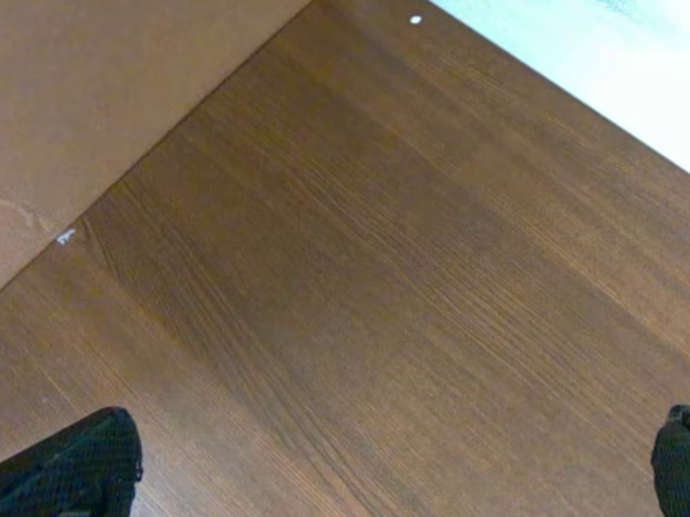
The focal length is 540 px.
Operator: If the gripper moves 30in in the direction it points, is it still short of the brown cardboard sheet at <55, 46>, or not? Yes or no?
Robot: No
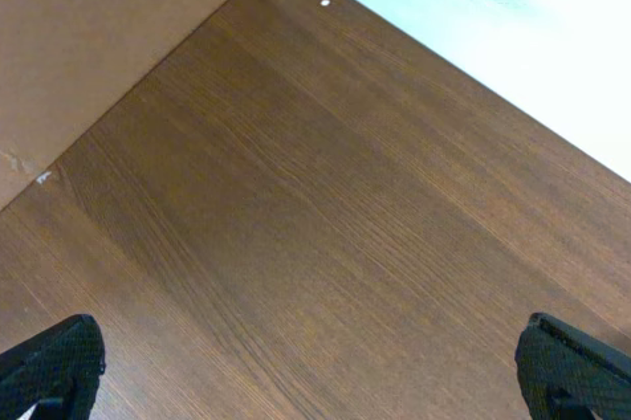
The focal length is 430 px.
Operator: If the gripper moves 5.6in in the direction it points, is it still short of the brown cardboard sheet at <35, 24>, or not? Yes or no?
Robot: Yes
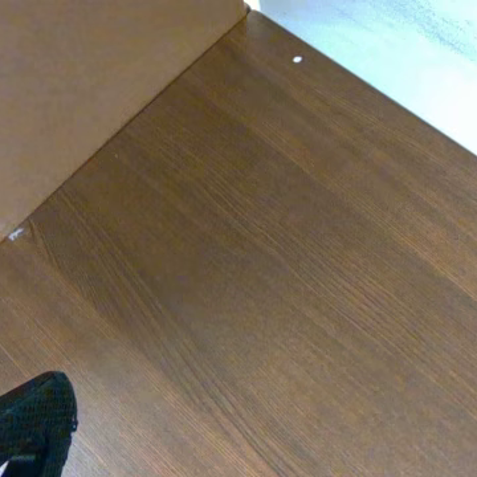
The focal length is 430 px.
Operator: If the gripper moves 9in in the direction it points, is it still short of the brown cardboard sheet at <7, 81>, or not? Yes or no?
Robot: Yes
